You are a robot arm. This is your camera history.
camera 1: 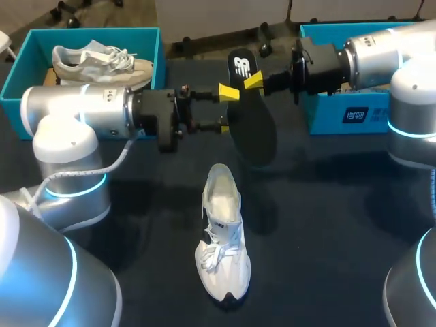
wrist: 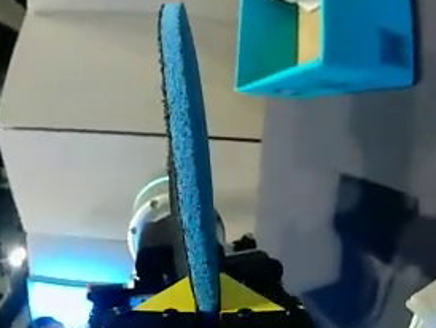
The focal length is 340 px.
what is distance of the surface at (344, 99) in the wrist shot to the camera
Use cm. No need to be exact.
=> Maybe 53cm.
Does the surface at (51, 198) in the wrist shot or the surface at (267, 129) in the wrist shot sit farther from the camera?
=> It's the surface at (51, 198) in the wrist shot.
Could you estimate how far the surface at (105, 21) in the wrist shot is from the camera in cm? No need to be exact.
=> That's 169cm.
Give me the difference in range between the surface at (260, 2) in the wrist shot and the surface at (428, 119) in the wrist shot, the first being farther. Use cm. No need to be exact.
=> Looks like 33cm.
